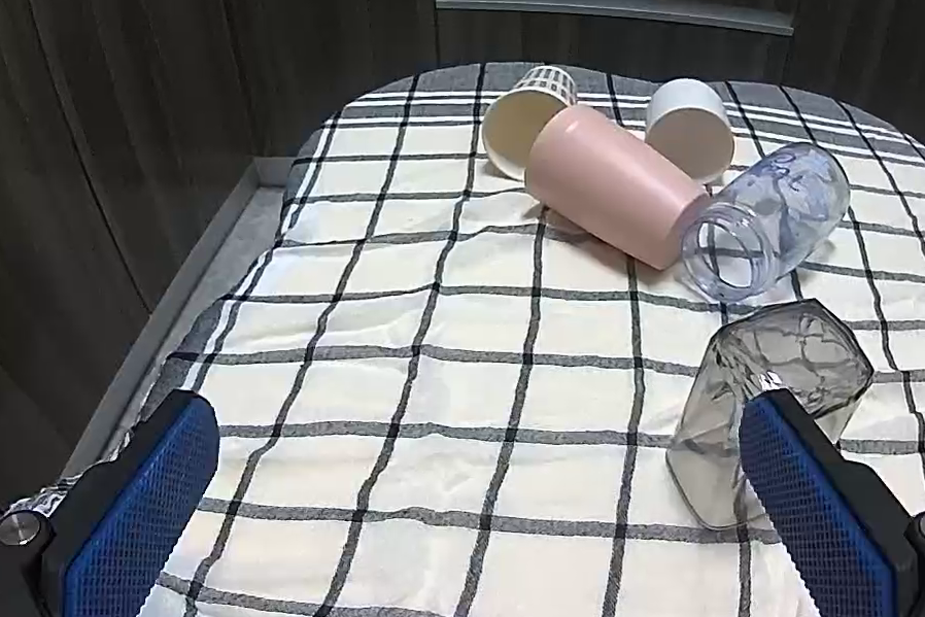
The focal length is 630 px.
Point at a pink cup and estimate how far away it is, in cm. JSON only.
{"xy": [591, 170], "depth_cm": 38.8}
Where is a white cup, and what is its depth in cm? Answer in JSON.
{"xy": [689, 128], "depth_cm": 43.7}
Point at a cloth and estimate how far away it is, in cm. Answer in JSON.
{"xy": [443, 597], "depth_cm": 23.3}
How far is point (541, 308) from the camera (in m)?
0.372
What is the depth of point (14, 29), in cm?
54.4
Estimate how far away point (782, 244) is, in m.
0.341
